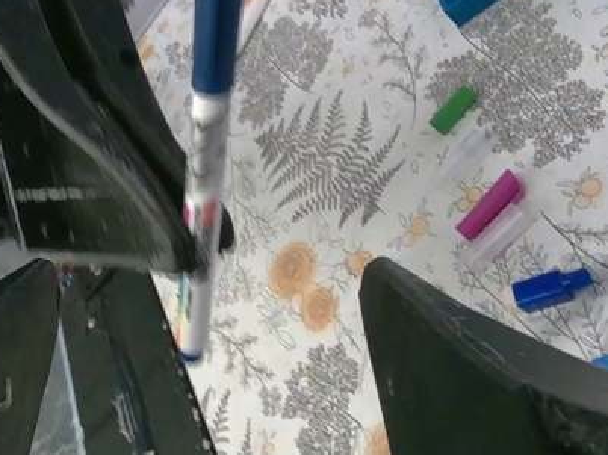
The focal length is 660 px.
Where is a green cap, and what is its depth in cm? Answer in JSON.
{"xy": [454, 109], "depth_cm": 39.0}
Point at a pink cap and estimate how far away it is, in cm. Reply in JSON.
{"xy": [502, 194], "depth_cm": 34.1}
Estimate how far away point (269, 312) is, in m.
0.445
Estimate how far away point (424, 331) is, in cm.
10.4
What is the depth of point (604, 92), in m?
0.332
